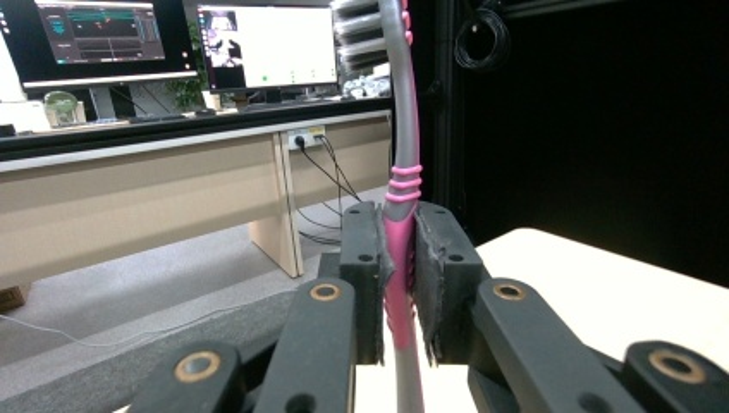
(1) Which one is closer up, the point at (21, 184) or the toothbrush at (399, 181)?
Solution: The toothbrush at (399, 181)
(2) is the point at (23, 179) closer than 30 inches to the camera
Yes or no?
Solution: No
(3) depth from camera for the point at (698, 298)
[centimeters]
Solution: 37.8 centimeters
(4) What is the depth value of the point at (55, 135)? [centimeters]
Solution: 77.4 centimeters
